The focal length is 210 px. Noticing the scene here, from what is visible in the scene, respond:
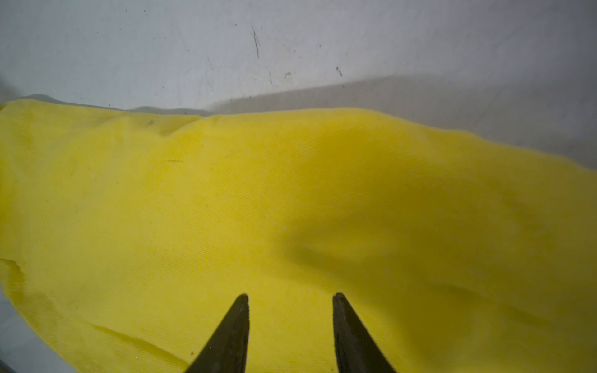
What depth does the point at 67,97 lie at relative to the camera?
187 millimetres

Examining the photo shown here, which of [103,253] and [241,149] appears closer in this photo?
[241,149]

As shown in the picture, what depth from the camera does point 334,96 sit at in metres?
0.107

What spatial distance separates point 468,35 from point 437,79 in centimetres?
1.8

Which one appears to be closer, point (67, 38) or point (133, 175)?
point (133, 175)

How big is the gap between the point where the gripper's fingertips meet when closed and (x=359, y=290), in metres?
0.039

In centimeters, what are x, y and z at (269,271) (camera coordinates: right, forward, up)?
(-1.3, 12.2, -4.8)

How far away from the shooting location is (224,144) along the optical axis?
0.384 ft

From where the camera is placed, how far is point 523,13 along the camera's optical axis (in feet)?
0.263

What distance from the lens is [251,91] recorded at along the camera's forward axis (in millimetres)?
122

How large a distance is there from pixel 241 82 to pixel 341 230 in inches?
3.87

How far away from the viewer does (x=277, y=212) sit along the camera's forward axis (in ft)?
0.374

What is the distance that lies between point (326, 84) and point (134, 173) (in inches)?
5.61

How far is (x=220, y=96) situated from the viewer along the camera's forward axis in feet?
0.426

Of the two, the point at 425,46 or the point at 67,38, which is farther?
the point at 67,38

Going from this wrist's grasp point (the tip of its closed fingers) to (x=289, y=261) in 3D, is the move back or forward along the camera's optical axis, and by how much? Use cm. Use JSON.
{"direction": "forward", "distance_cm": 2.2}

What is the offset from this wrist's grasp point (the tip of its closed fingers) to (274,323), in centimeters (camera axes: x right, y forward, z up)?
(-0.9, 3.1, -2.8)

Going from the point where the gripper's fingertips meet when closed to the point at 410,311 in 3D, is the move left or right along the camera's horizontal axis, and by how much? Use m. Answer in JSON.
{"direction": "right", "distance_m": 0.059}

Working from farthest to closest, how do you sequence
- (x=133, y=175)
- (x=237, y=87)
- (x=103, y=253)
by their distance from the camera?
1. (x=103, y=253)
2. (x=133, y=175)
3. (x=237, y=87)

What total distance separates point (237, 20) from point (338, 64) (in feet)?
0.219

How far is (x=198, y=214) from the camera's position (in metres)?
0.134

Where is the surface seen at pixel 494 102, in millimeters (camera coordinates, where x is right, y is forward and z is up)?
(84, 86, 32)

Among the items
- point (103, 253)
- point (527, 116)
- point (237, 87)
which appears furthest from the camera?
point (103, 253)

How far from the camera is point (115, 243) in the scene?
0.169 m

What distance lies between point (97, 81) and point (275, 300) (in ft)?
0.695

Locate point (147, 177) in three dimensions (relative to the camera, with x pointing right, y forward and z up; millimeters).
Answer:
(-99, 145, 5)

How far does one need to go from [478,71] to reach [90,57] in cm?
26.1
